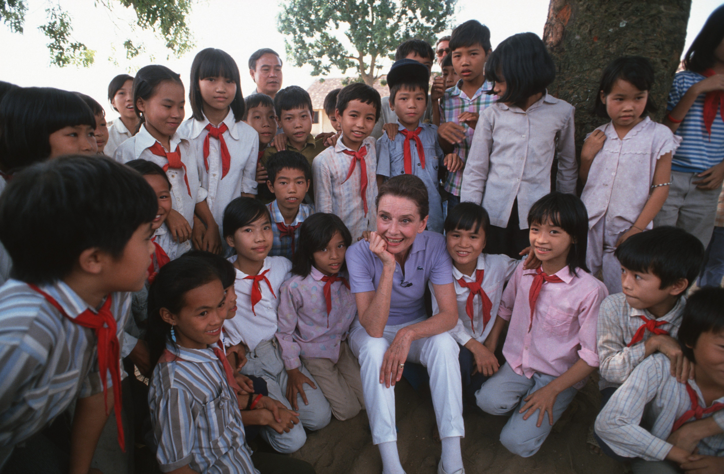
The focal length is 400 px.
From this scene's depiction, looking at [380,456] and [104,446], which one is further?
[380,456]

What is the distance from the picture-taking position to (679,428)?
194 centimetres

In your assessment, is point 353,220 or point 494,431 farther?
point 353,220

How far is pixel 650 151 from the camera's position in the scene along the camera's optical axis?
2613 millimetres

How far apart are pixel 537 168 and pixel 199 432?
8.77 ft

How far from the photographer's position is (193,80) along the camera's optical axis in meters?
3.08

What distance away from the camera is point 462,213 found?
263 cm

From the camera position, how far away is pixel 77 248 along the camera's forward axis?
1.31 m

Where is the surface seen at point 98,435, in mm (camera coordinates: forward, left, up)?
(1658, 1104, -835)

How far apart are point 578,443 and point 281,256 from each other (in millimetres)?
2336

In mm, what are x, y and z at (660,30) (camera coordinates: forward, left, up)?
(3105, -2345, 1619)

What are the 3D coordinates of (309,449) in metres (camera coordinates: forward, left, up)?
(2.53, 0.34, -1.36)

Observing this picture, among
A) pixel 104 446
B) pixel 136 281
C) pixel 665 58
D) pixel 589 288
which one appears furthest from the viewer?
pixel 665 58

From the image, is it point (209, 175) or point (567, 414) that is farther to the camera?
point (209, 175)

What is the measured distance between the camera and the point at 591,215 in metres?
2.82

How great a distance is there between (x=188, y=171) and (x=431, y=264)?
1.91 metres

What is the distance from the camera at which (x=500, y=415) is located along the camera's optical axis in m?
2.75

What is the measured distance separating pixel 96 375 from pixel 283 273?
140 centimetres

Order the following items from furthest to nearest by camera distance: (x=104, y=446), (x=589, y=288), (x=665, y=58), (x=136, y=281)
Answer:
1. (x=665, y=58)
2. (x=589, y=288)
3. (x=104, y=446)
4. (x=136, y=281)

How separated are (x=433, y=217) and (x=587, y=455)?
1999 mm

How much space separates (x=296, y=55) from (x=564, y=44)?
18894 mm

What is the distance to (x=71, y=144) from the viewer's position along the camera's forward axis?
6.73 feet

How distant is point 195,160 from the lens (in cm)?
303
